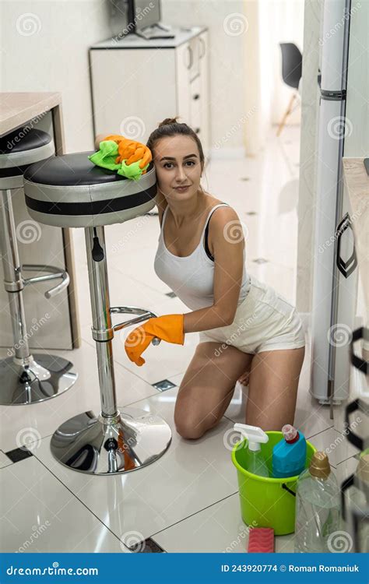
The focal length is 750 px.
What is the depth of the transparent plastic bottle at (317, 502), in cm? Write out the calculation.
Edges: (320, 451), (316, 552)
Physical size ~ 24.2 cm
Size in pixels = sqrt((320 - 316)**2 + (552 - 451)**2) = 101 px
Depth = focal length * physical size / size in pixels = 750 * 24.2 / 101 = 179.7 cm
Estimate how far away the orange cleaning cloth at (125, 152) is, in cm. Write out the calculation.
Edges: (101, 140), (152, 158)
Physical size ~ 13.8 cm
Size in pixels = sqrt((152 - 101)**2 + (158 - 140)**2) = 54 px
Depth = focal length * physical size / size in pixels = 750 * 13.8 / 54 = 191.7 cm
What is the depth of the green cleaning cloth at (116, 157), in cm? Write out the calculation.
Edges: (98, 146), (149, 168)
Physical size ~ 14.1 cm
Size in pixels = sqrt((149 - 98)**2 + (168 - 146)**2) = 56 px
Depth = focal length * physical size / size in pixels = 750 * 14.1 / 56 = 188.8 cm
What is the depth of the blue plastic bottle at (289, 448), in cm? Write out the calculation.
Edges: (290, 425), (288, 478)
Physical size ~ 13.2 cm
Size in pixels = sqrt((290 - 288)**2 + (478 - 425)**2) = 53 px
Depth = focal length * physical size / size in pixels = 750 * 13.2 / 53 = 186.8 cm
